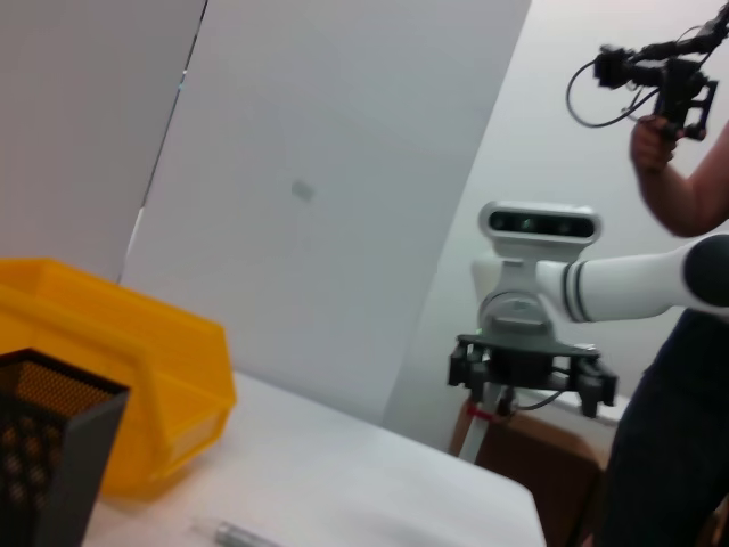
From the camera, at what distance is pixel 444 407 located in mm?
2734

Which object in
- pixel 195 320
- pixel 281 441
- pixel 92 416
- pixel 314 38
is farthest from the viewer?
pixel 314 38

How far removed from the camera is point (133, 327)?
0.626m

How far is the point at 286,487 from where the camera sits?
0.634m

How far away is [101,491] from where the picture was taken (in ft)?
1.687

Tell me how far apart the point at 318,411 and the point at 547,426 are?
2.028 metres

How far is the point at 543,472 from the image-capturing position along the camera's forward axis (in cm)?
245.0

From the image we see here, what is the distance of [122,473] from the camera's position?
0.502 metres

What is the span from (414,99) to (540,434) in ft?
6.262

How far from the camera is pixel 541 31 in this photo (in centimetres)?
256.8

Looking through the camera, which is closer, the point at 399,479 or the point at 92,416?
the point at 92,416

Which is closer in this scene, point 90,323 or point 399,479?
point 90,323

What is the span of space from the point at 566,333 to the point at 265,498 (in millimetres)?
2268

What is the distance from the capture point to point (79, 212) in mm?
808

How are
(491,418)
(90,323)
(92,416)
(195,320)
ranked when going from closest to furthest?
(92,416), (90,323), (195,320), (491,418)

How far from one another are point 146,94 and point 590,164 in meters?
2.075

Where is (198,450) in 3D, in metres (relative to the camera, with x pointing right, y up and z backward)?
(-0.130, -0.143, -0.574)

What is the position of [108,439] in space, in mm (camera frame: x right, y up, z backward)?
(-149, -98, -421)

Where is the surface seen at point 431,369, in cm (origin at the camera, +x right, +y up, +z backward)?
(29.1, -36.7, -272.7)

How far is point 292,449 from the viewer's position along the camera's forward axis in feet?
2.377

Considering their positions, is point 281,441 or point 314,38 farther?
point 314,38

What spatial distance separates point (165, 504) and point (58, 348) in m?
0.143

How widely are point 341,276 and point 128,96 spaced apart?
33.7 cm
